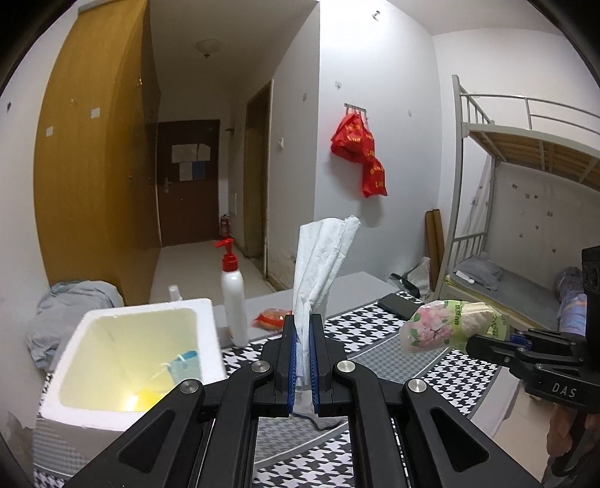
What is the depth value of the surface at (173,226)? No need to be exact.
3.3 m.

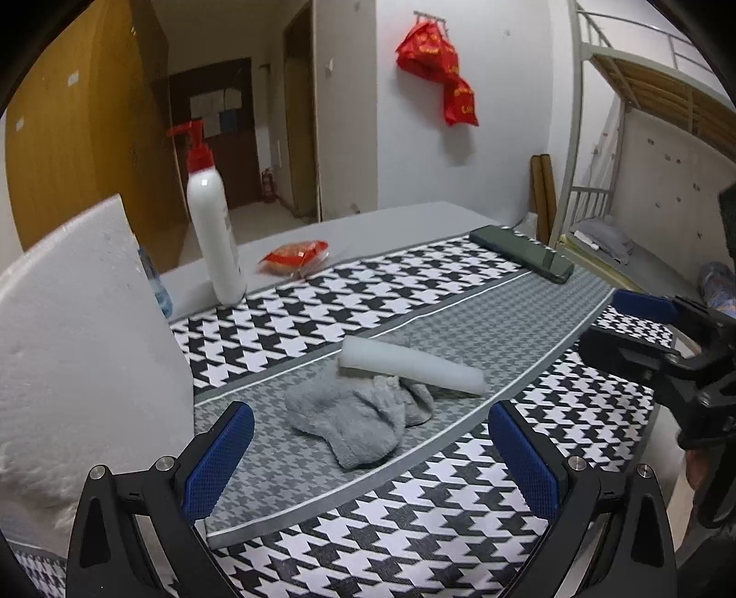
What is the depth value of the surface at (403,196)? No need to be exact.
1.4 m.

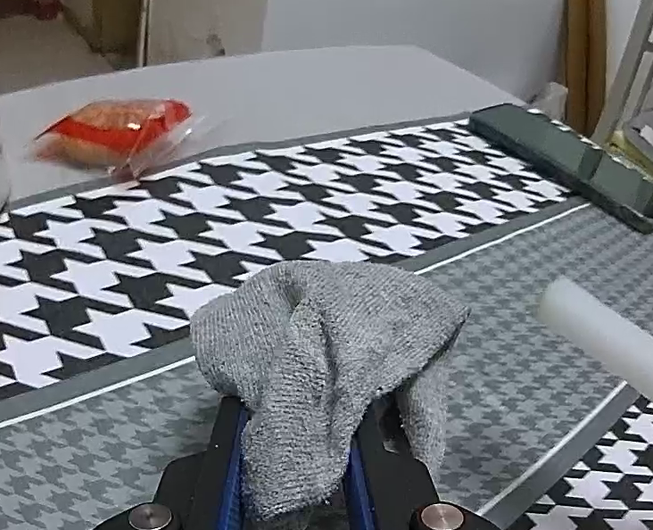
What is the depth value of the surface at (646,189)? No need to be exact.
0.4 m.

